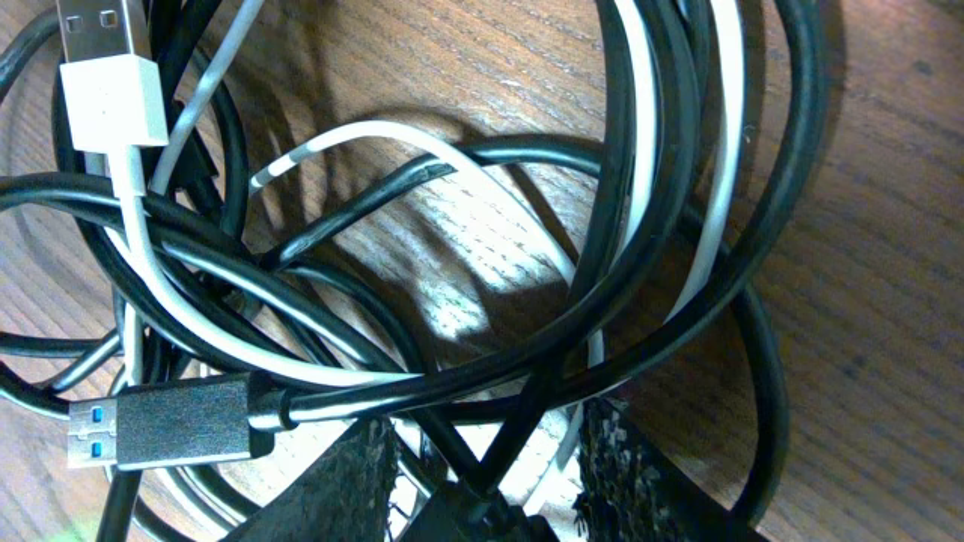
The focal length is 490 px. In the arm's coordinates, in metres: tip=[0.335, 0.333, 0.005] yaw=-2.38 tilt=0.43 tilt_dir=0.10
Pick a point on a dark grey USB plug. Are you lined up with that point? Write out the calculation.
Dark grey USB plug: at (172, 423)
Where the gripper would land: (476, 448)
Offset right in the image ≈ -0.052 m
Offset up in the image ≈ 0.007 m
Image right, in the arm's axes = (cos(yaw), sin(yaw)) = (cos(-2.38), sin(-2.38)) = (-0.724, -0.690)
Image up, in the arm's axes = (-sin(yaw), cos(yaw)) = (0.690, -0.724)
Move = offset right × image right + offset up × image up = -0.052 × (-0.724, -0.690) + 0.007 × (0.690, -0.724) = (0.042, 0.031) m
Target = tip + move = (0.335, 0.333) + (0.042, 0.031) = (0.377, 0.364) m
Distance to move = √(0.042² + 0.031²) = 0.052 m
Lined up (within 0.02 m)? 0.052 ≥ 0.02, so no
